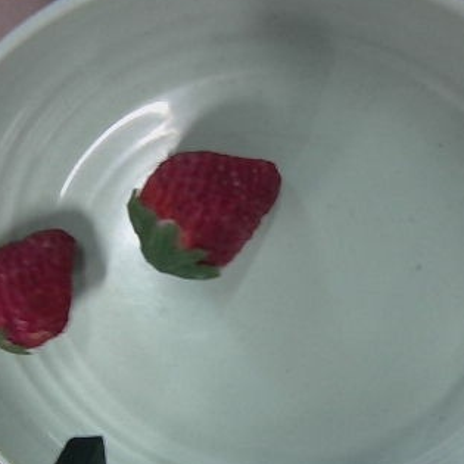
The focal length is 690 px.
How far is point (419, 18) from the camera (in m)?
0.14
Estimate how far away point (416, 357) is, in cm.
20.8
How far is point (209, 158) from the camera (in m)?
0.17
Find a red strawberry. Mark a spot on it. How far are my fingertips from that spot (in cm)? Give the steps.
Where the fingertips would meet: at (311, 449), depth: about 15.9 cm
Red strawberry: at (199, 206), depth: about 16.2 cm
Forward = object depth - fingertip depth = 16.2 - 15.9 = 0.3 cm
Right of the fingertips: about -2.6 cm
Down from the fingertips: about -5.6 cm
Straight-line distance = sqrt(forward^2 + right^2 + down^2) = sqrt(0.3^2 + (-2.6)^2 + (-5.6)^2) = 6.2 cm
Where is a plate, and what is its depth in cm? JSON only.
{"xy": [314, 413], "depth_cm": 22.3}
